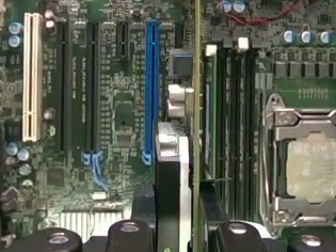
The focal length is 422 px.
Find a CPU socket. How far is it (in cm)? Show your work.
Location: (314, 162)
Endpoints: (314, 109), (314, 226)
Apparent size = 226 − 109 = 117 px
Physical size ≈ 8.3 cm
Distance from the camera = focal length × physical size ÷ apparent size = 422 × 8.3 ÷ 117 = 29.9 cm
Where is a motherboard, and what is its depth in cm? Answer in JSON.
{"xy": [106, 17], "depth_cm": 29.6}
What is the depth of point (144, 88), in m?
0.295
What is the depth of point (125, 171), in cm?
29.3
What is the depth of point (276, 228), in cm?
29.6
